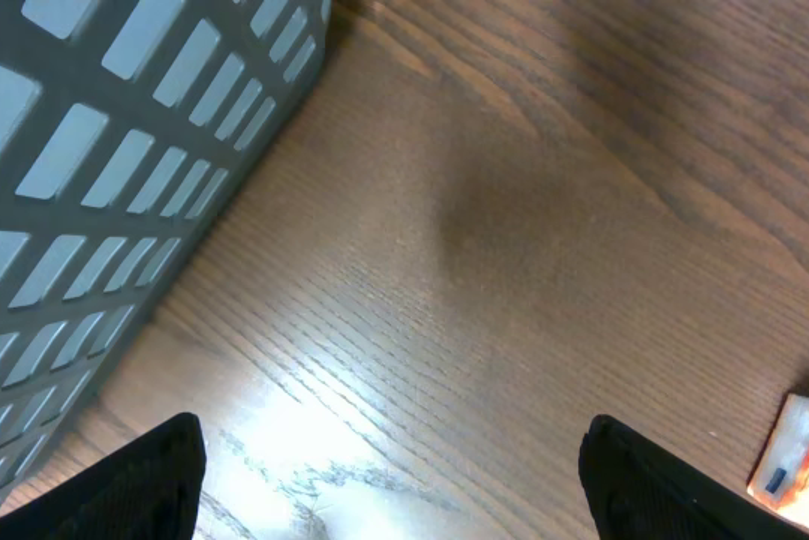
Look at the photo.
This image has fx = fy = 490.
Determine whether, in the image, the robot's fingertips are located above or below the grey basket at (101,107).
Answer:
below
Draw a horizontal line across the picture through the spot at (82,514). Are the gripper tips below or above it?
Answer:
above
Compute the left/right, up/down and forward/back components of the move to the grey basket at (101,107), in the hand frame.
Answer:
left 7.0 cm, up 5.6 cm, forward 5.4 cm
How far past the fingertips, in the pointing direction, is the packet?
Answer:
8.3 cm
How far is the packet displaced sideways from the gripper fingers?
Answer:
right 19.0 cm
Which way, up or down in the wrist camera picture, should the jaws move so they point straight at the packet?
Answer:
down
